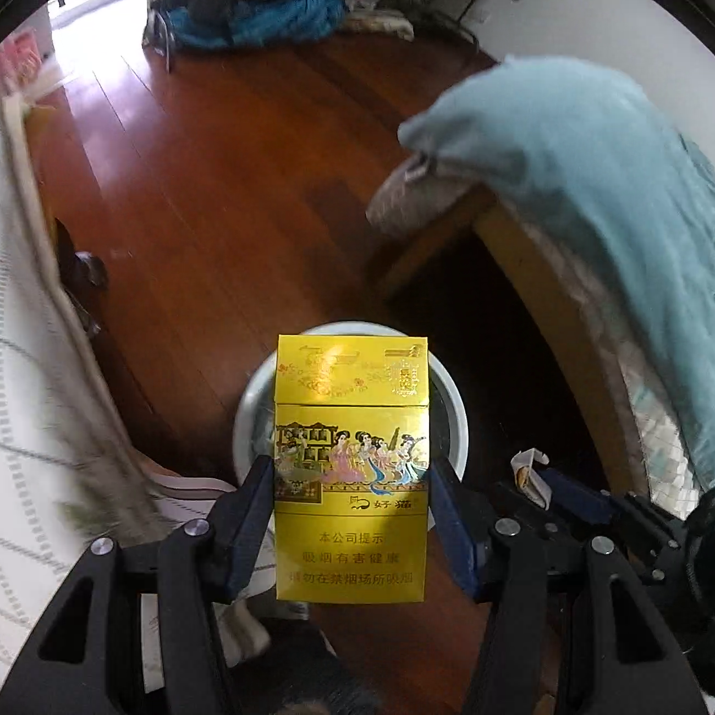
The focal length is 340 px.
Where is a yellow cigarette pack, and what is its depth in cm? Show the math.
Location: (351, 433)
Opposite edges: (276, 469), (426, 469)
Apparent span = 426 − 276 = 150 px
Physical span ≈ 5.2 cm
Distance = focal length × physical span / apparent span = 340 × 5.2 / 150 = 11.8 cm
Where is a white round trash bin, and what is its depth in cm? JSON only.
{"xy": [253, 423], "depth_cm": 30.6}
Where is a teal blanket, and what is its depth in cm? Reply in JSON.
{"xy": [568, 140], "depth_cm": 16.5}
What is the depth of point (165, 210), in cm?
55.7
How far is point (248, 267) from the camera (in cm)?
59.2
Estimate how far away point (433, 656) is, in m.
0.568
